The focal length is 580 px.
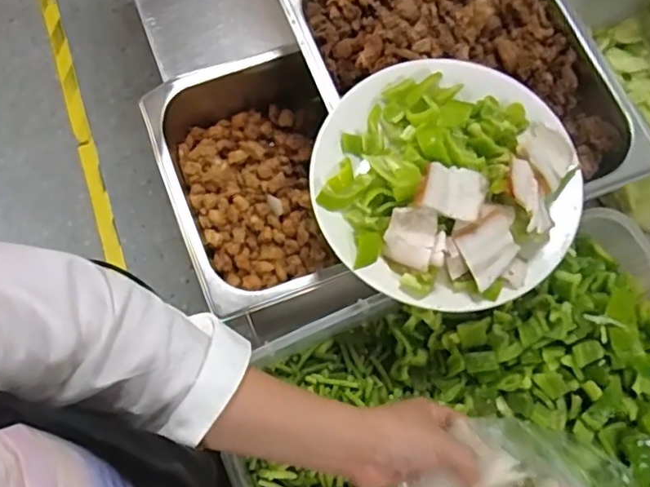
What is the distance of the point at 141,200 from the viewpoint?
4.914 feet

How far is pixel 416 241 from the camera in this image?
47.0 cm

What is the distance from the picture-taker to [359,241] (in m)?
0.486

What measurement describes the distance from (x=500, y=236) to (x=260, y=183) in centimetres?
27.2

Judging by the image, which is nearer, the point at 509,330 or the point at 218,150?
the point at 509,330

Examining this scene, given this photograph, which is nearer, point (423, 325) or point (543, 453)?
point (543, 453)

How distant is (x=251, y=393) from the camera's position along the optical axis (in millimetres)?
395

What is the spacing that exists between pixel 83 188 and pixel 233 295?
1151mm

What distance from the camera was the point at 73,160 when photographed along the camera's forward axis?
151.9 centimetres

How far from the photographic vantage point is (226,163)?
25.29 inches

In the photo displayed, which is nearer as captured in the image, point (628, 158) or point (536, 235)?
point (536, 235)

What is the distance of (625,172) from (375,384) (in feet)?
0.944

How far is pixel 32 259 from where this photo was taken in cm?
31.0

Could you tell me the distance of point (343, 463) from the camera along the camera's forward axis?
41.7 centimetres

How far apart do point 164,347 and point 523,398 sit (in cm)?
36.0

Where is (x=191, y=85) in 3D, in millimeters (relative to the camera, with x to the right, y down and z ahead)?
(-141, -166, 604)

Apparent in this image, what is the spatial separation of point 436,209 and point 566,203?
129 millimetres

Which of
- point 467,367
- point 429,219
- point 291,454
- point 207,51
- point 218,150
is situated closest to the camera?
point 291,454

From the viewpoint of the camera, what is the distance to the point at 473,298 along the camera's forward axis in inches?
19.10

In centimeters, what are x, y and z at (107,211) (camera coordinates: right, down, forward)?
(-58.5, -8.6, 150.8)

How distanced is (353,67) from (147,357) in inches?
13.95

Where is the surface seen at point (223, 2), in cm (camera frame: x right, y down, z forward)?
(-13.6, -31.8, 77.5)

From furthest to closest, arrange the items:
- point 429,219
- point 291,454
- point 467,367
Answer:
point 467,367 > point 429,219 > point 291,454
